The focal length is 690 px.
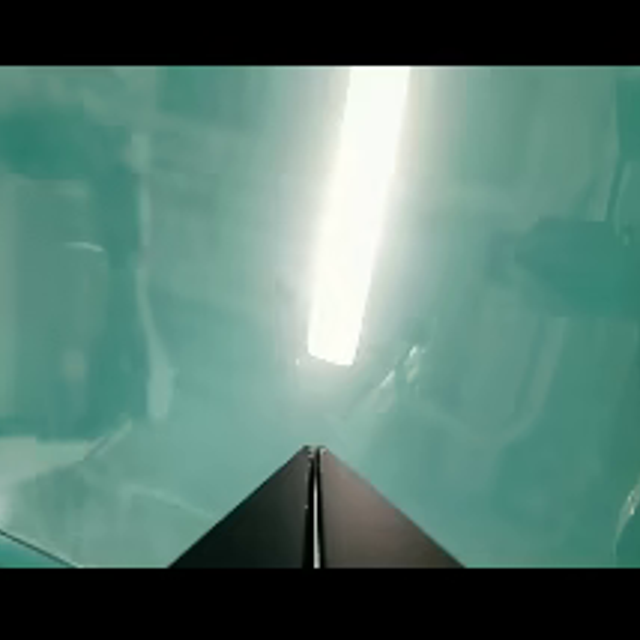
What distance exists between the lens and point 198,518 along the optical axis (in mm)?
380

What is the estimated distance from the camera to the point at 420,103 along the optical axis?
0.900 feet

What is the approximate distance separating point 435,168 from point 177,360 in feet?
0.531

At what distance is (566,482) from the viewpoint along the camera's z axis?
11.79 inches

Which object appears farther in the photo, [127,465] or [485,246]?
[127,465]

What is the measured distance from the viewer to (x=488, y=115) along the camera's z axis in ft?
0.876

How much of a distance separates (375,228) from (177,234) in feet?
0.324

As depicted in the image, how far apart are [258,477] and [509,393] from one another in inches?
5.43

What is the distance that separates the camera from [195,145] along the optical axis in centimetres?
31.3

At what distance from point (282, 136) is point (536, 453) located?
17.5 centimetres

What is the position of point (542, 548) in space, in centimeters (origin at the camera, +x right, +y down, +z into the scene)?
(10.1, 10.4, 31.3)

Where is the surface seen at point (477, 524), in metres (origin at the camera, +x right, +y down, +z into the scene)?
(0.073, 0.096, 0.320)

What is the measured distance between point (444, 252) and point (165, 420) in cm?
17.8

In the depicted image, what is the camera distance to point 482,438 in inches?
12.04

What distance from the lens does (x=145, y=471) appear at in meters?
0.384

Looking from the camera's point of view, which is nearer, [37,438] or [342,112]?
[342,112]

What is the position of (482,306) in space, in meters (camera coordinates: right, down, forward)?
(0.066, -0.005, 0.285)

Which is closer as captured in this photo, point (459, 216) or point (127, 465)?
point (459, 216)

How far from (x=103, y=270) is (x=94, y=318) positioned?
0.029 m

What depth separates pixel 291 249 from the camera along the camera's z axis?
311 mm

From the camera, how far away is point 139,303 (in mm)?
350
